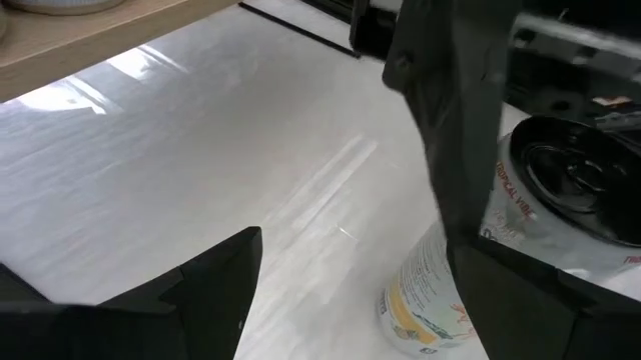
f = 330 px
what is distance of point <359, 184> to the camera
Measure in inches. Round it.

12

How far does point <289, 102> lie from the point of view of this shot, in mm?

352

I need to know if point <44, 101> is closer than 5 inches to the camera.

no

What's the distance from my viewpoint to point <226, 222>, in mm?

251

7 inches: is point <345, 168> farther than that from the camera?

yes

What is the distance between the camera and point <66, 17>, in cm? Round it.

13

